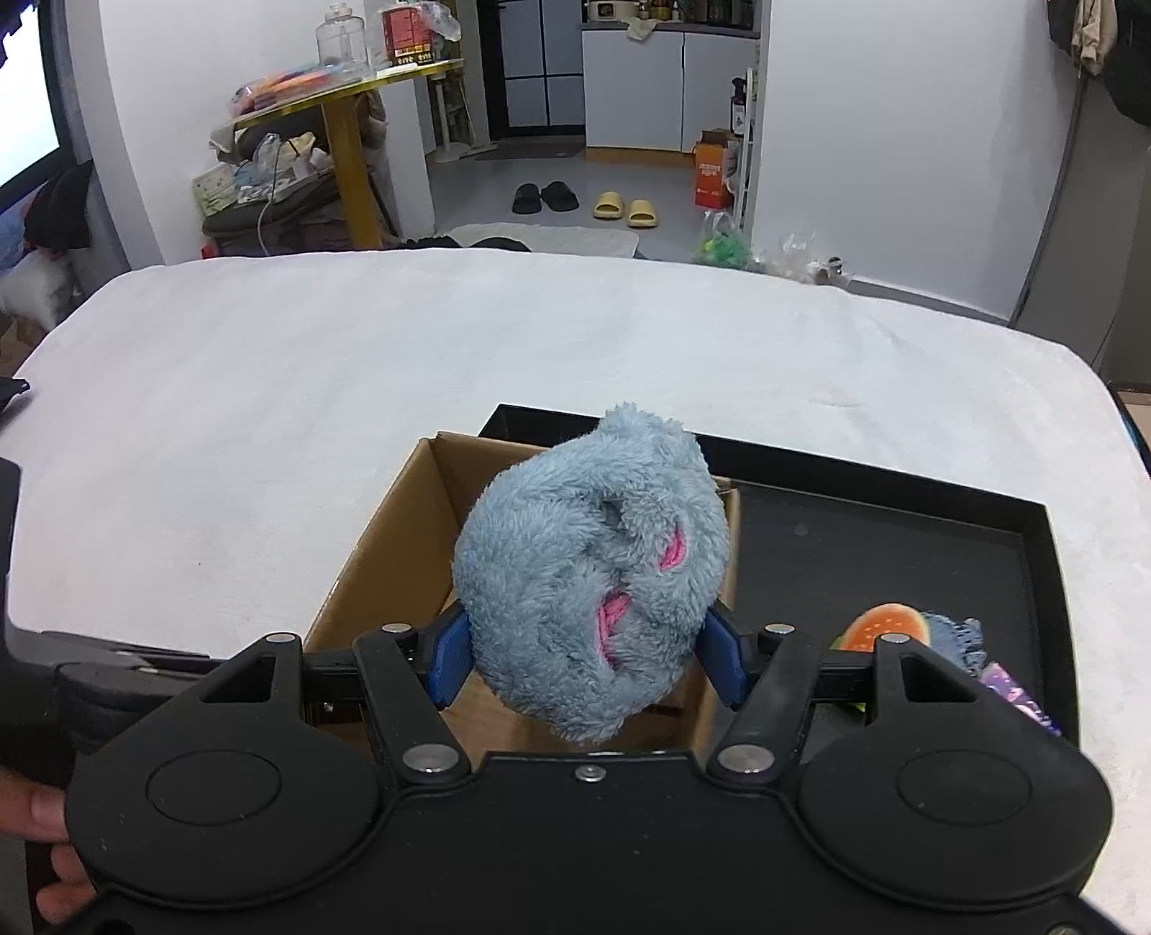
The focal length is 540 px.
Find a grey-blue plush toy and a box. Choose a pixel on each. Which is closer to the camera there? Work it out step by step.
Grey-blue plush toy: at (589, 563), depth ~ 11.2 cm
Box: at (397, 572), depth ~ 23.5 cm
Compare the depths: 11.2 < 23.5
Closer: grey-blue plush toy
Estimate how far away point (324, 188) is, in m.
1.184
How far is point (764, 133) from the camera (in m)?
1.174
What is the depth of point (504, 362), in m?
0.485
